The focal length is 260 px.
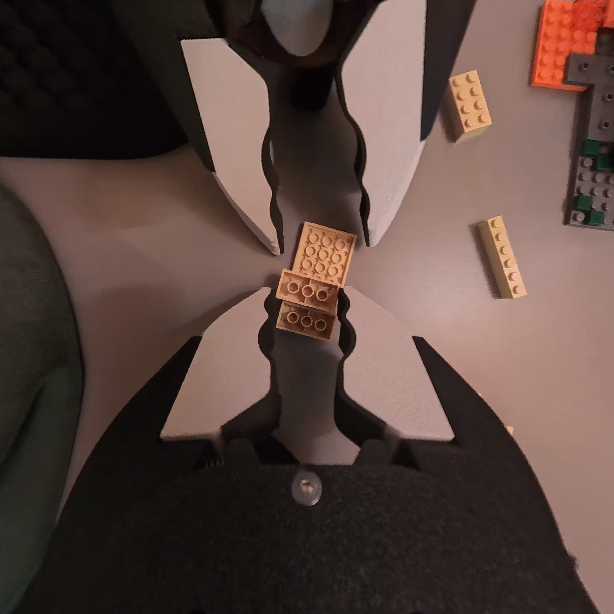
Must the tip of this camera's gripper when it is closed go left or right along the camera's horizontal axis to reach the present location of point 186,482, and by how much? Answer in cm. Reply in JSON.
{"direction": "left", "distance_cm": 2.4}

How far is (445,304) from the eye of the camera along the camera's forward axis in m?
0.159

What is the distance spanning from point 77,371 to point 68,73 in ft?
0.536

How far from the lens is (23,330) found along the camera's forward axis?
133mm

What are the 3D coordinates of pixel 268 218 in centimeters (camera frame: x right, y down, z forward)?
(-1.9, -4.3, 12.6)

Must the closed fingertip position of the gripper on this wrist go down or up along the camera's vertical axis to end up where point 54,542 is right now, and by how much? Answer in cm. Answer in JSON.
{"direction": "down", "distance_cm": 5.0}

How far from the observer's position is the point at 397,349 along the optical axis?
0.288ft

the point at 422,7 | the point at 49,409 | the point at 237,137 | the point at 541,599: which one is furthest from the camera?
the point at 49,409

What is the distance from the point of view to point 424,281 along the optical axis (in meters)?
0.159

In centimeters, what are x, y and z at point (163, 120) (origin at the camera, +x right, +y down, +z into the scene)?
(-8.0, -10.4, 14.3)

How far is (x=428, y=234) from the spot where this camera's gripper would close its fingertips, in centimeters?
8.4

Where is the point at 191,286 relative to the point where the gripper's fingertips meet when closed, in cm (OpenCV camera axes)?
(-7.2, -0.4, 1.5)

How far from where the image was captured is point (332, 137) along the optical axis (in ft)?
0.516

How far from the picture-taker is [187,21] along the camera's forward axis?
0.078 metres

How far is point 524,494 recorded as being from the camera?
5.2 cm

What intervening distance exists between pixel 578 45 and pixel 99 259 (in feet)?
1.024

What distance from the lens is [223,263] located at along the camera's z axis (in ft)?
0.522

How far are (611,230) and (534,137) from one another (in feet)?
0.241

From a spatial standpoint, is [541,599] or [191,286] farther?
[191,286]

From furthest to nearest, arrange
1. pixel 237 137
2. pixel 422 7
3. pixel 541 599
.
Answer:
pixel 237 137 → pixel 422 7 → pixel 541 599

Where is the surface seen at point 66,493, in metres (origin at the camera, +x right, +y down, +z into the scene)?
(-0.151, 0.117, 0.162)

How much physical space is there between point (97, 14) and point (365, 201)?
0.173 meters

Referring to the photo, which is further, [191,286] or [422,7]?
[191,286]

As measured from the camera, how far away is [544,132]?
157 mm

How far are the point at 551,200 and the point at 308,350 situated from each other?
175 mm

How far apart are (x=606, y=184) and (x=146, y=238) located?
0.279 meters
